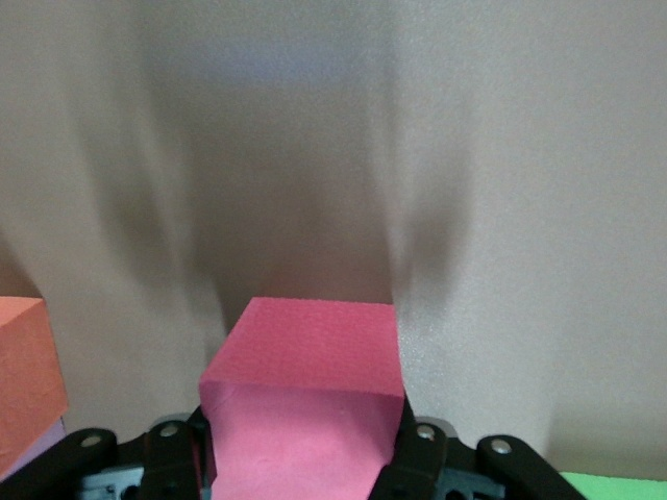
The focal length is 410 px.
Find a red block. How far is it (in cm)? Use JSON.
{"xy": [309, 380], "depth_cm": 11.5}
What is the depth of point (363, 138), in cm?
14.8
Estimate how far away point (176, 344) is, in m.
0.181
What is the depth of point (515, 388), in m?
0.179
